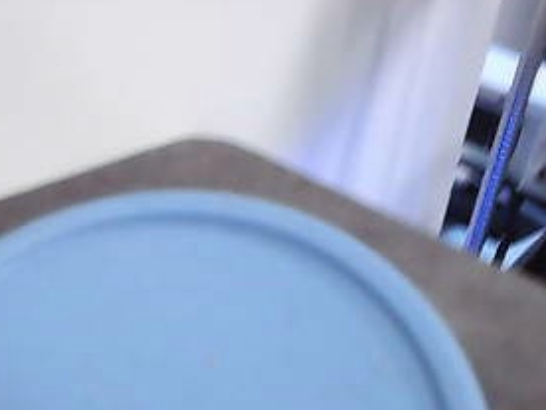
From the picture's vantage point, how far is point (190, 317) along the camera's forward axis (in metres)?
0.087

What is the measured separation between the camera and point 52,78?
77.5 cm

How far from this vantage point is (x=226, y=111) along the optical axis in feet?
3.248

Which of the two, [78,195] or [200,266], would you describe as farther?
[78,195]

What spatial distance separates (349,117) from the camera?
47.03 inches

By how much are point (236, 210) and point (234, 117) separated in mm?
915

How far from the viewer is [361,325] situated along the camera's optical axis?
8.7 cm

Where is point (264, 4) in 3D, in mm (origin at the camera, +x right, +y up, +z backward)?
(-10, 208, -959)

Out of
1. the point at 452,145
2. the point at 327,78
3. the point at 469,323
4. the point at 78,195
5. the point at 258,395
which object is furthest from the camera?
the point at 452,145

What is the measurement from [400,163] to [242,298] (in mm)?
1293

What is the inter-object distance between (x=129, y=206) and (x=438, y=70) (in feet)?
4.164

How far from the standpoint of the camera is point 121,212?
9.4cm

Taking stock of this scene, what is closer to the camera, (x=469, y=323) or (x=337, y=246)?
(x=337, y=246)

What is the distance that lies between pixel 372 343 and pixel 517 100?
3.499 feet

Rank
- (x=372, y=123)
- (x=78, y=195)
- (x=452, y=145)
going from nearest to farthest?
(x=78, y=195) → (x=372, y=123) → (x=452, y=145)

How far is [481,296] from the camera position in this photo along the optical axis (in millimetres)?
740

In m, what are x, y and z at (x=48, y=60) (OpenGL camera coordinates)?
(-0.191, 0.123, -0.764)

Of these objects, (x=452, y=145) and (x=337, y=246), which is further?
(x=452, y=145)

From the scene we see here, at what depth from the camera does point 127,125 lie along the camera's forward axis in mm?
876

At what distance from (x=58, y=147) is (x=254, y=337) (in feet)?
2.483

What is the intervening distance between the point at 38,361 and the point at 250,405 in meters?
0.021

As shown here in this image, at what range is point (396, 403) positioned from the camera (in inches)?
3.21

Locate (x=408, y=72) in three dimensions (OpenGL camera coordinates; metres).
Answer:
(0.184, 0.180, -1.265)
